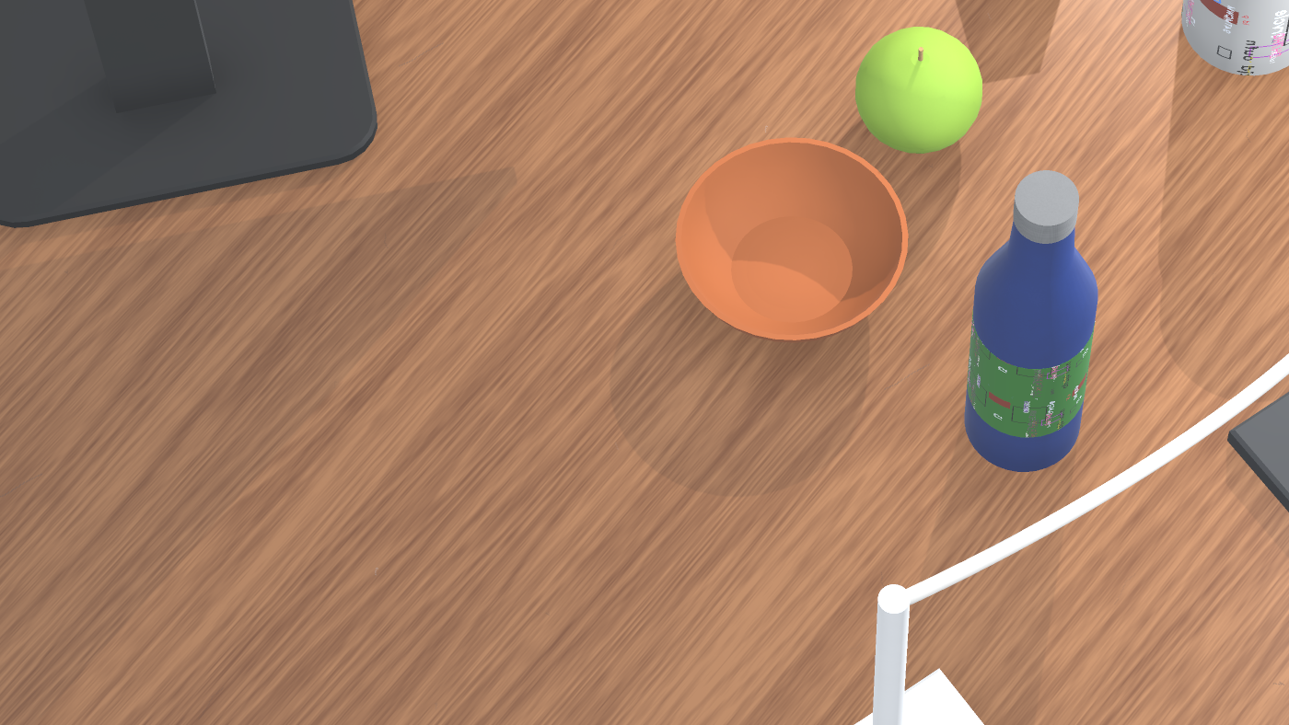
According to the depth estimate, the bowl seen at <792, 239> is 2.1 m from the camera.
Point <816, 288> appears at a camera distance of 2.1 m.
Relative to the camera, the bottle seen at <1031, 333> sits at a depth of 1.9 m.
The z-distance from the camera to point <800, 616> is 2.0 m.
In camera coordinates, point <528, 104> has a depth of 2.2 m.
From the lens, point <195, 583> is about 2.1 m away.
